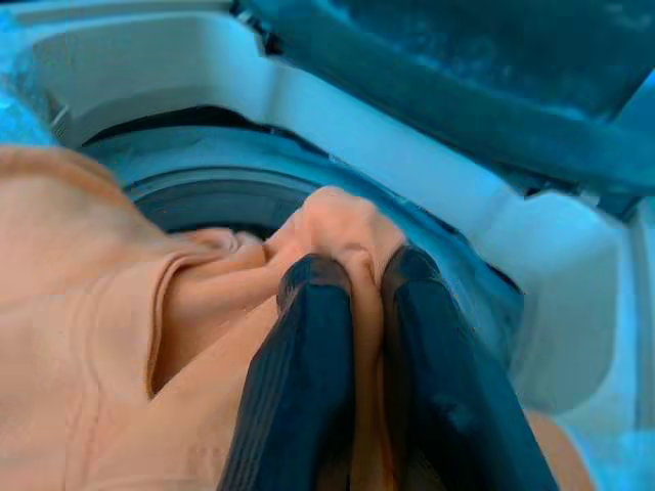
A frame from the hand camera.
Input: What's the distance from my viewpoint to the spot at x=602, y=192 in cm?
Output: 33.9 centimeters.
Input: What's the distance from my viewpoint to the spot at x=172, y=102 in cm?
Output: 42.4 centimeters.
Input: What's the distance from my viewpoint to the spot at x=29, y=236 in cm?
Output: 12.8 centimeters.
